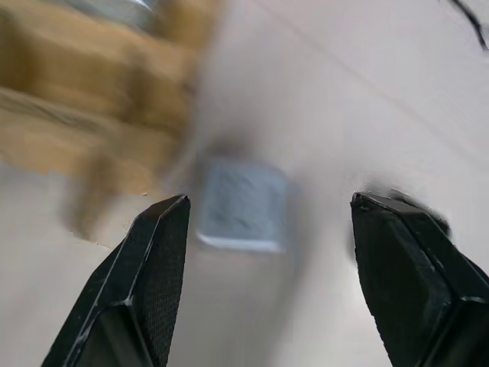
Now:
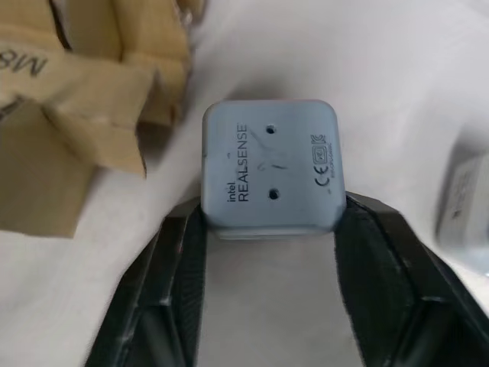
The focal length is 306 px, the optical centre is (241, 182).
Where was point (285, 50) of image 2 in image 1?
[252, 116]
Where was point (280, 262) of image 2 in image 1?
[240, 267]
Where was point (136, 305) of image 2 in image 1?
on the gripper
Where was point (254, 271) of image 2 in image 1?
[223, 273]
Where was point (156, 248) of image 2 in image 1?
on the gripper
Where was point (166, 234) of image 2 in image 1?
on the gripper
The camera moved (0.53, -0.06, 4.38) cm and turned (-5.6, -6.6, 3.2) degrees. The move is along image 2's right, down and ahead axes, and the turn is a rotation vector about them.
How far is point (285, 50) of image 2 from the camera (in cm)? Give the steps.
Match in image 1: (252, 116)
Lens distortion: small
Corrected for the turn = (252, 116) rotated by (5.6, 6.6, -3.2) degrees = (284, 81)
Disparity in y = 81 - 50 = 31 px
Pixels from centre = 81 - 182 = -101 px
Depth = (focal length · move down - pixels from centre · move ahead) / disparity = (306 · (-0.06) - (-101) · 4.38) / 31 = (-18.36 - (-442.38)) / 31 = 424.02 / 31 = 13.7 cm
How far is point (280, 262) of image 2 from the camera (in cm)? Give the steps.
Match in image 1: (240, 267)
Lens distortion: small
Corrected for the turn = (240, 267) rotated by (5.6, 6.6, -3.2) degrees = (279, 235)
Disparity in y = 235 - 262 = -27 px
Pixels from centre = 235 - 182 = 53 px
Depth = (focal length · move down - pixels from centre · move ahead) / disparity = (306 · (-0.06) - 53 · 4.38) / (-27) = (-18.36 - 232.14) / (-27) = -250.5 / (-27) = 9.3 cm
